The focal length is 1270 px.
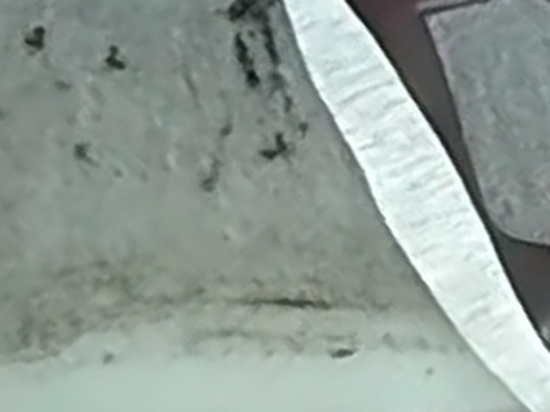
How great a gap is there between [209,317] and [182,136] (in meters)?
0.071

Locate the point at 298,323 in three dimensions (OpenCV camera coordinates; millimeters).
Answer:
(8, 39, 420)

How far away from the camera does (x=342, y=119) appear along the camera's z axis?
45.3cm

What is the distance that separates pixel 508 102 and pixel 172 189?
123mm

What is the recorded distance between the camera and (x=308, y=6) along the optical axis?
474mm

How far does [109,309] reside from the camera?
42.9cm

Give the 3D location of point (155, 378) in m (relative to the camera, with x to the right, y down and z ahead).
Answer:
(-0.038, 0.055, 0.415)

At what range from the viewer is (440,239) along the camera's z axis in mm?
425

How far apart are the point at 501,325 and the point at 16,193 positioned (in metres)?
0.174

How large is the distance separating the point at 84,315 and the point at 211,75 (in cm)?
10.1

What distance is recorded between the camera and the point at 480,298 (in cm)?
41.3

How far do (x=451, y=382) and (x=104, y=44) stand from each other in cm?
18.2

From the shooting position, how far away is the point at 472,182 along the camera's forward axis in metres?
0.437

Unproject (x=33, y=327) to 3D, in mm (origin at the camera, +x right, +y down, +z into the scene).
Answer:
(-78, 40, 429)

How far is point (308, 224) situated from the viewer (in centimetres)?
43.6

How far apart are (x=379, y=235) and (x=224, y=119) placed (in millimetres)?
73

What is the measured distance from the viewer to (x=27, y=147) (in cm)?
46.2

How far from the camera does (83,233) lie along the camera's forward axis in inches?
17.44

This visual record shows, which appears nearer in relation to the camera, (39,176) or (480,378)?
(480,378)
